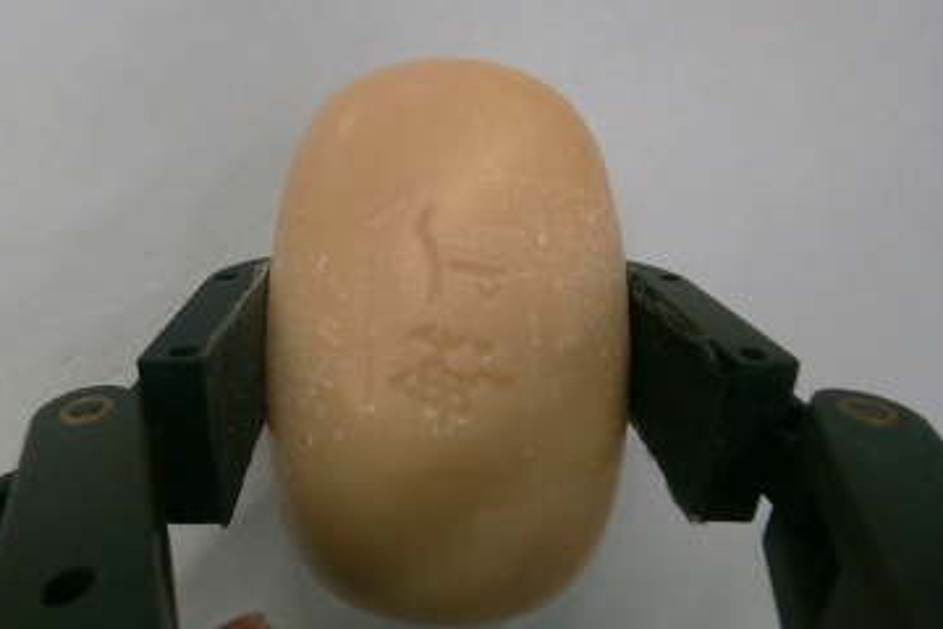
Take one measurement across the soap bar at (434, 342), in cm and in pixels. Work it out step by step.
True size ≈ 5.7 cm
Endpoints: (268, 342), (627, 342)
Apparent size = 627 - 268 = 359 px
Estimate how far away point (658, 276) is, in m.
0.097
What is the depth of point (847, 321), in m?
0.128
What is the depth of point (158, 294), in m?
0.124
